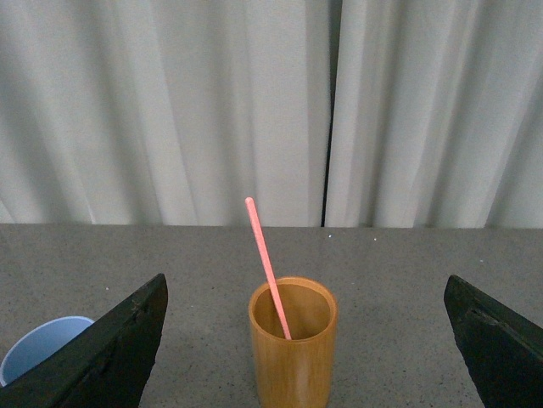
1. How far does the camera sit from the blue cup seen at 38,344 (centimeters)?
About 31.9cm.
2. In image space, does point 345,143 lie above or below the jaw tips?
Point 345,143 appears above the jaw tips in the image.
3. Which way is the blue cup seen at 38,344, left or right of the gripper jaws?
From what I can see, left.
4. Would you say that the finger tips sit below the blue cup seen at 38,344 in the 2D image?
No.
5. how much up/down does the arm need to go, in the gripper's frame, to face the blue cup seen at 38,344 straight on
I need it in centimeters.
20.3cm down relative to the gripper axis.
